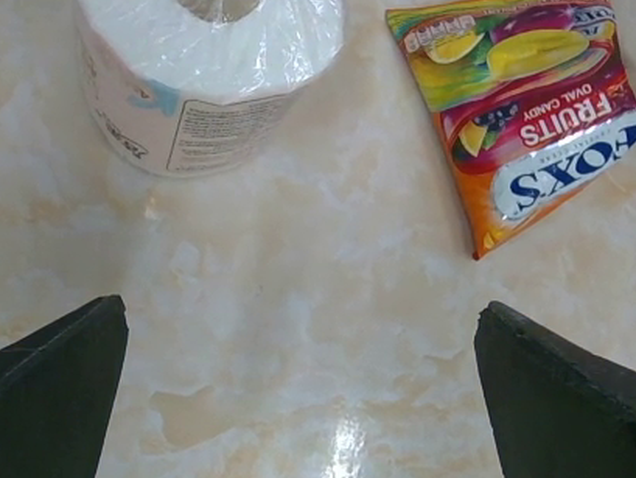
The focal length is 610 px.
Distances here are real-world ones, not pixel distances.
Tell me the distance between the point at [605, 304] and the point at [591, 164]. 11.1 centimetres
Which would the camera see as farther away: the point at [64, 156] or the point at [426, 333]? the point at [426, 333]
So how far away from us is the point at [591, 164] in this picture? 33.1 centimetres
How far from the camera would you say the point at [179, 391] is? 30.0 centimetres
Is the point at [605, 304] nearer to the camera than the point at [112, 324], or the other way round? the point at [112, 324]
What's the range from the camera to the point at [389, 344]? 34.2 centimetres
